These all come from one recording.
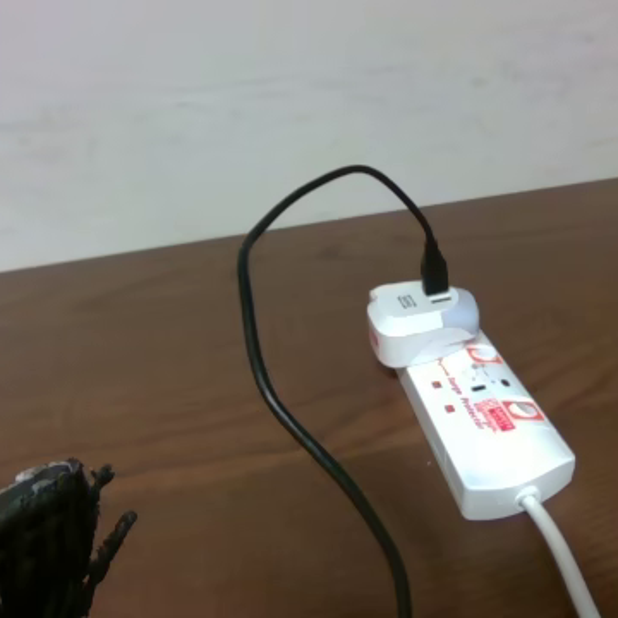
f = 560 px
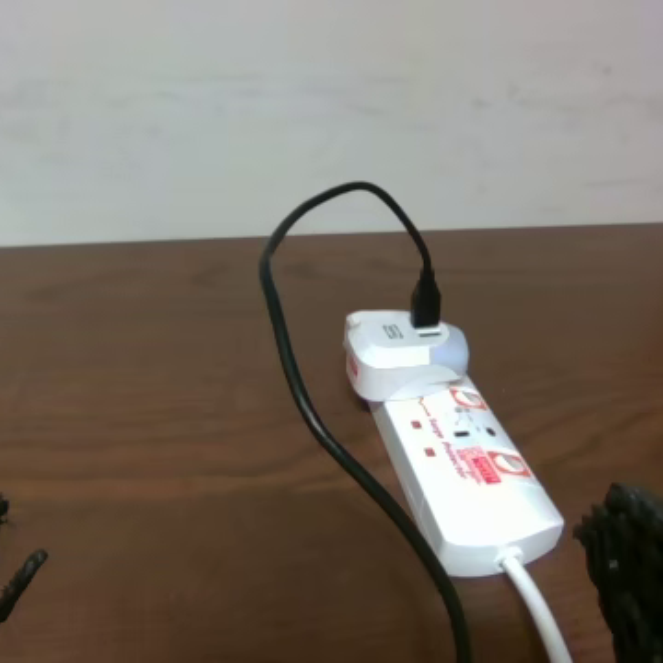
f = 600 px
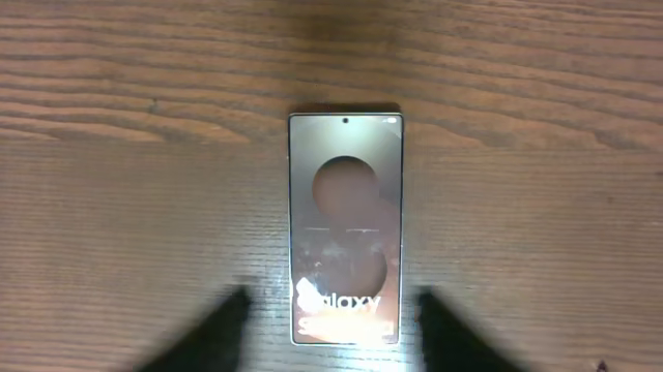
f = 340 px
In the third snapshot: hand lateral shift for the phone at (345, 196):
Right 0.3 in.
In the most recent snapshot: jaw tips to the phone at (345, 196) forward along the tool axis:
5.2 in.
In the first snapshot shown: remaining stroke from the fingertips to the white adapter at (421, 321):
9.4 in.
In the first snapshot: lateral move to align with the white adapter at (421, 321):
Right 1.4 in.
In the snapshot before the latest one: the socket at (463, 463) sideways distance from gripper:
Right 3.7 in.
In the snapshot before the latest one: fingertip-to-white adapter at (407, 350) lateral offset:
Right 2.8 in.
